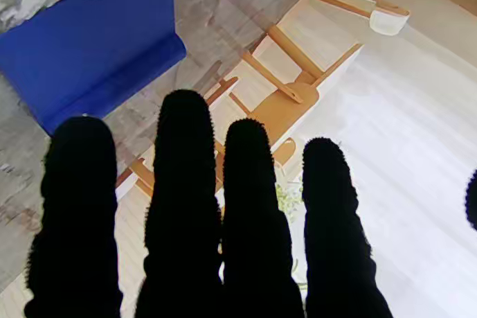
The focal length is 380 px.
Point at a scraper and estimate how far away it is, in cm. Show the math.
Location: (95, 37)
Edges: (17, 93), (173, 6)
Apparent size = √((173 - 17)² + (93 - 6)²) = 179 px
Physical size ≈ 11.1 cm
Distance from the camera = focal length × physical size / apparent size = 380 × 11.1 / 179 = 23.6 cm
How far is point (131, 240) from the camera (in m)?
0.503
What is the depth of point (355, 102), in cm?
50.4
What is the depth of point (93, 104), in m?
0.252
